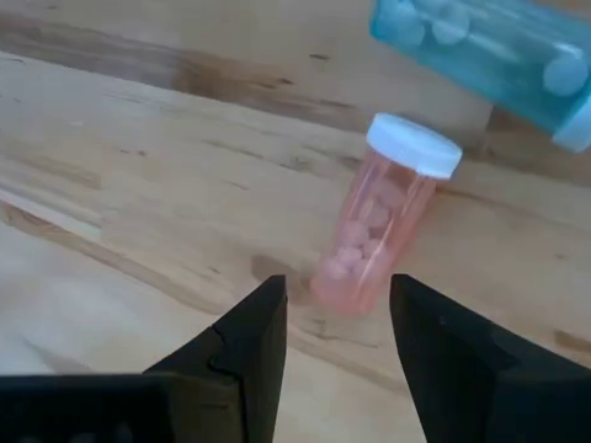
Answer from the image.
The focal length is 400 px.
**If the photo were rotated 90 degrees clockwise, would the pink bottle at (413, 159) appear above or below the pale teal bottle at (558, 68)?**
above

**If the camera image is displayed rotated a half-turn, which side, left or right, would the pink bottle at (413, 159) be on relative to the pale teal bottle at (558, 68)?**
right

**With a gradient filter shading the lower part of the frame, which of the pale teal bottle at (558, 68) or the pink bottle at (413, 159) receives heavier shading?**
the pink bottle

